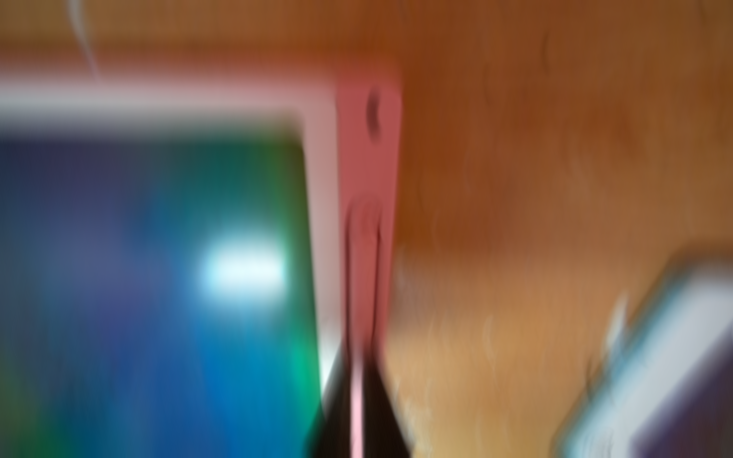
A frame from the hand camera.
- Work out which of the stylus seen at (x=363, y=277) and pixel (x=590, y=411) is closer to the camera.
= stylus seen at (x=363, y=277)
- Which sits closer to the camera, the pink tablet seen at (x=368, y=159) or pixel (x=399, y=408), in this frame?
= pink tablet seen at (x=368, y=159)
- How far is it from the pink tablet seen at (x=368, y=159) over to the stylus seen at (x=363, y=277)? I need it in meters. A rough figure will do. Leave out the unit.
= 0.03
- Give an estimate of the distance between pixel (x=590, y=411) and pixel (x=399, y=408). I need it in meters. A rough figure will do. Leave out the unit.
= 0.08
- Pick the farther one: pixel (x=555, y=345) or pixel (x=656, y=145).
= pixel (x=555, y=345)
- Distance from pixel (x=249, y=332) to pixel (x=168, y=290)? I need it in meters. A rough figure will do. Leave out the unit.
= 0.03
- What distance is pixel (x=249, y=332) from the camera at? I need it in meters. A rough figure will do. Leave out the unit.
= 0.09
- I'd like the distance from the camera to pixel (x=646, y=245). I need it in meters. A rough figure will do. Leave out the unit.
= 0.08
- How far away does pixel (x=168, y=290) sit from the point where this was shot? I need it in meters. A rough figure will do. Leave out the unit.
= 0.08
